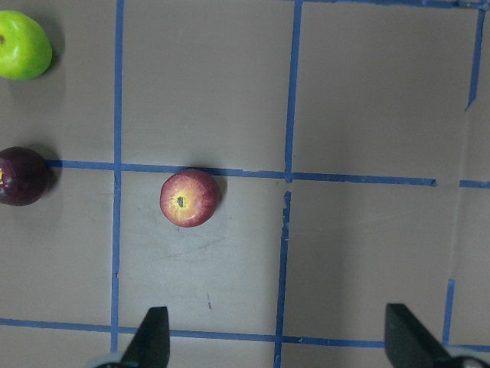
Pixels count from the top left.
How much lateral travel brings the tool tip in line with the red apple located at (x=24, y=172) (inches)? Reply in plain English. From here, 11.6in left.
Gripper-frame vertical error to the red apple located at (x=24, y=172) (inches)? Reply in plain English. Approximately 1.6in up.
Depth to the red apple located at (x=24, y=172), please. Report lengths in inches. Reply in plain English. Estimated at 17.6in.
